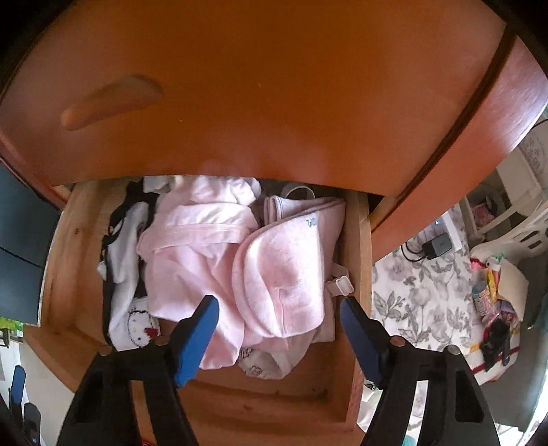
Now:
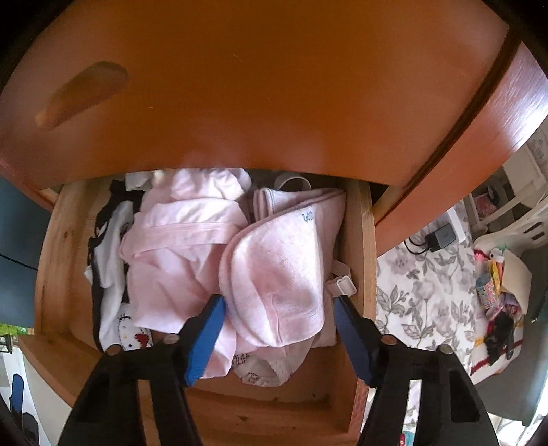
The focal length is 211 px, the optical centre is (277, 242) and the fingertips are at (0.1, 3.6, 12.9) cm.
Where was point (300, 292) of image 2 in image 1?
[304, 288]
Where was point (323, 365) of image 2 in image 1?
[322, 361]
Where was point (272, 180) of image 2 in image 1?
[279, 189]
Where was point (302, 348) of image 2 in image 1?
[303, 343]
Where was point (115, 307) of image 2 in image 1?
[127, 302]
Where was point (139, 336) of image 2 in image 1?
[148, 330]
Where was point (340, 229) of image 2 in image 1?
[340, 235]
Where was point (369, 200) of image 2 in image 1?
[366, 209]
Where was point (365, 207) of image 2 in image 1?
[363, 215]
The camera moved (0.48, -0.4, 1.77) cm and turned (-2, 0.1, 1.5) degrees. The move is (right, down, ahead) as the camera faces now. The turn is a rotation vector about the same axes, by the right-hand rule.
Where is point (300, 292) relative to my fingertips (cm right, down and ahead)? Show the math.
Same point in image 1: (304, 288)
Lens distortion: small
Without the rotation = (304, 288) rotated by (2, -0.1, -1.5) degrees = (305, 280)
Parallax in y = 280 − 292 = -12 px
Pixels from centre = 280 − 242 = 38 px
Depth = (focal length × move down − pixels from centre × move ahead) / parallax = (211 × (-0.4) − 38 × 1.77) / (-12) = (-84.4 − 67.26) / (-12) = -151.66 / (-12) = 12.6 cm
Right of the camera = (x − centre x) × depth / focal length = (300 − 277) × 12.6 / 211 = 1.4 cm
Down from the camera = (y − centre y) × depth / focal length = (292 − 242) × 12.6 / 211 = 3.0 cm
Offset = (right, down, depth) − fingertips = (1.4, 3.0, 12.6) − (0.1, 3.6, 12.9) = (1.3, -0.6, -0.3) cm
Between the fingers? yes
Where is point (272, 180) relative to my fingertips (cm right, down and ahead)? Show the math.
Same point in image 1: (279, 189)
Lens distortion: small
Without the rotation = (279, 189) rotated by (2, -0.1, -1.5) degrees = (277, 181)
Parallax in x = 277 − 272 = 5 px, too small to triangulate
Estimated depth ≈ 16.8 cm
Right of the camera = (x − centre x) × depth / focal length = (272 − 277) × 16.8 / 211 = -0.4 cm
Down from the camera = (y − centre y) × depth / focal length = (180 − 242) × 16.8 / 211 = -4.9 cm
Offset = (right, down, depth) − fingertips = (-0.4, -4.9, 16.8) − (0.1, 3.6, 12.9) = (-0.5, -8.5, 3.9) cm
Between the fingers? no
